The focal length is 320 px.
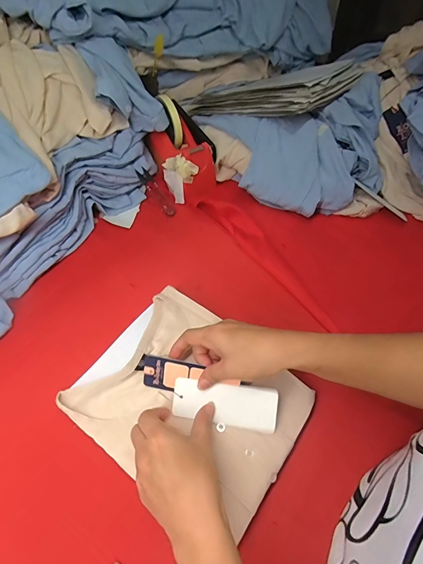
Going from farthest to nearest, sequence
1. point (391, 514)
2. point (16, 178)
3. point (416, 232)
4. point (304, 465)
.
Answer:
point (416, 232) > point (16, 178) > point (304, 465) > point (391, 514)

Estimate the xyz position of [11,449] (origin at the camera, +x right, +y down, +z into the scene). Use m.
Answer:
(-0.258, 0.216, 0.416)

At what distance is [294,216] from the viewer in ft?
1.877

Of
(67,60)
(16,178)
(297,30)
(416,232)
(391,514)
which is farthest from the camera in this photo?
(297,30)

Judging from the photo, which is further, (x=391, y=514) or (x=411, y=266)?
(x=411, y=266)

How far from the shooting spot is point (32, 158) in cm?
44.0

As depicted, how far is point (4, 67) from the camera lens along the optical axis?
46.6 centimetres

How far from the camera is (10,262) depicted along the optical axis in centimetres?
48.3

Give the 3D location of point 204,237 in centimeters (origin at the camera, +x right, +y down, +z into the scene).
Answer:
(-1.2, -7.6, 55.4)

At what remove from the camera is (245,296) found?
0.507 metres

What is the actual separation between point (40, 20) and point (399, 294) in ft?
2.205

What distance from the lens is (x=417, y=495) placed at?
22.1 cm

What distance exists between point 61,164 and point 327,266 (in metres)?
0.442

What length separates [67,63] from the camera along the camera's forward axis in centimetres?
50.0

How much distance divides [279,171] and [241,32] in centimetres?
35.9

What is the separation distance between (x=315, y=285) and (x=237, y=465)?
0.282 meters

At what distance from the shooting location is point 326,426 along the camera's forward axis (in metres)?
0.398

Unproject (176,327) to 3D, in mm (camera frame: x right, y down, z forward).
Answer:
(-47, 61, 436)

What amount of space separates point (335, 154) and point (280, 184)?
107mm

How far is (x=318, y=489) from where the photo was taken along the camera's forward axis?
0.376 meters

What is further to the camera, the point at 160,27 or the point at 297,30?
the point at 297,30

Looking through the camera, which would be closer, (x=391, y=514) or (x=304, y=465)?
(x=391, y=514)

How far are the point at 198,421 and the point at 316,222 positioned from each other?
1.300 feet
